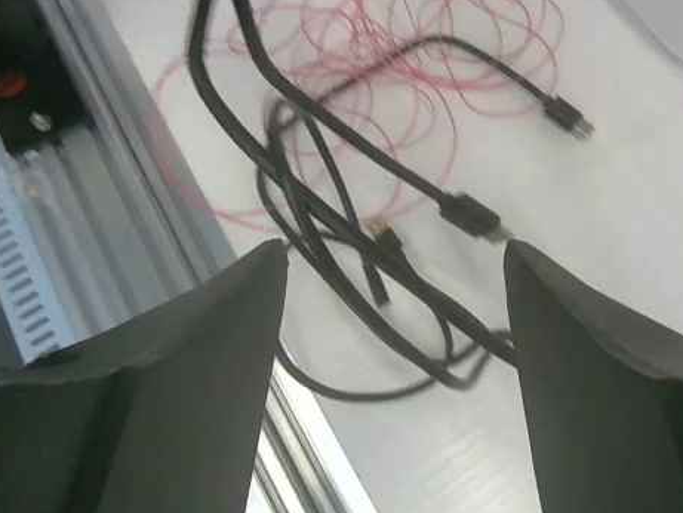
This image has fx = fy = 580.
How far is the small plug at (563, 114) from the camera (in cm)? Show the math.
Actual size ≈ 4.7 cm
Edge pixels: (543, 99), (591, 134)
Apparent size = √((591 - 543)² + (134 - 99)²) = 59 px
Distance from the camera = focal length · actual size / apparent size = 580 · 4.7 / 59 = 46.2 cm
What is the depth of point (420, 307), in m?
0.42
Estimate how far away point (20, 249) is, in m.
0.44
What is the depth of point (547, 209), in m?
0.44
